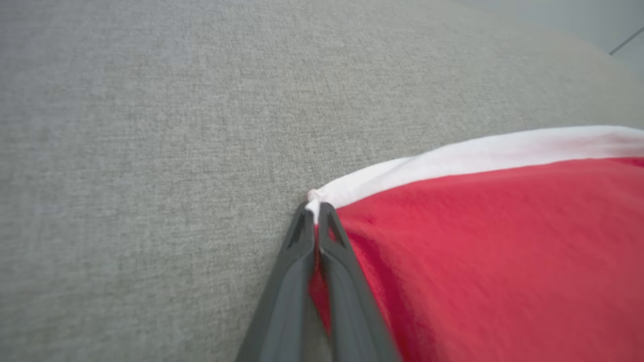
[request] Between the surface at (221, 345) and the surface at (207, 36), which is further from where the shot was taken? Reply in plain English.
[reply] The surface at (207, 36) is more distant.
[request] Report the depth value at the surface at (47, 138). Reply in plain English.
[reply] 82mm.
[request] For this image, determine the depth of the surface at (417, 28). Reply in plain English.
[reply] Roughly 192mm.
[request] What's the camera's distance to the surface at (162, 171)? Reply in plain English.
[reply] Maybe 88mm.
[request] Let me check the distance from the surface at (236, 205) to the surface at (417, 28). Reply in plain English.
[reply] Somewhere around 201mm.
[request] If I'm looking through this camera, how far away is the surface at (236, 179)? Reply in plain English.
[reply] The camera is 93mm from the surface at (236, 179).
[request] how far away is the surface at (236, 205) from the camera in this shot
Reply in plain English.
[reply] Looks like 89mm.
